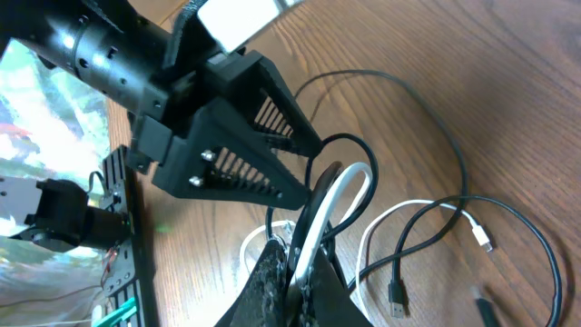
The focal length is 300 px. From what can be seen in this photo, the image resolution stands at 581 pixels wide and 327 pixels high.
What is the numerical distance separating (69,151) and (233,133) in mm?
1101

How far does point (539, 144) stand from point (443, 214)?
0.381 ft

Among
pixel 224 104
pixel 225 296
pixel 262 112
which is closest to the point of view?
pixel 224 104

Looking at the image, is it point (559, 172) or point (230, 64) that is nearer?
point (230, 64)

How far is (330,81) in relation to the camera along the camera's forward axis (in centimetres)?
44.9

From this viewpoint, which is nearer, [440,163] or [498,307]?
[498,307]

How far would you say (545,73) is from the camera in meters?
0.316

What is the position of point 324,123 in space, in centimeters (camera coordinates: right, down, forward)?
(5.3, -5.5, 42.4)

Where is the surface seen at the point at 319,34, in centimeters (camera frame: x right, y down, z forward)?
(5.4, -21.7, 50.2)

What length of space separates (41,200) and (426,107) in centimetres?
50.9

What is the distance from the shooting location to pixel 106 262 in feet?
1.560

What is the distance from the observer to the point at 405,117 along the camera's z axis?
1.216 ft

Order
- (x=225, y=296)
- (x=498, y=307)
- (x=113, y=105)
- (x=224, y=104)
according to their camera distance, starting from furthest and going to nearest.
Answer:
(x=113, y=105), (x=225, y=296), (x=498, y=307), (x=224, y=104)

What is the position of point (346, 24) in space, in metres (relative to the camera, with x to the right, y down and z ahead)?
(0.096, -0.225, 0.482)

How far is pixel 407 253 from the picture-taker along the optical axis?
30.8 cm

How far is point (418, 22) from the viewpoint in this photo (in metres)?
0.419

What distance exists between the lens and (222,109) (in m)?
0.150

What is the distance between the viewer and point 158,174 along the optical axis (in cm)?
16.6

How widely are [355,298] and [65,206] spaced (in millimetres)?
400

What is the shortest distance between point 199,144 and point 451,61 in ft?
1.174

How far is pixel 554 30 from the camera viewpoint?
1.081 ft

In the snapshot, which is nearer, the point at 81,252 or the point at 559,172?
the point at 559,172

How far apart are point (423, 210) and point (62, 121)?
1050 millimetres
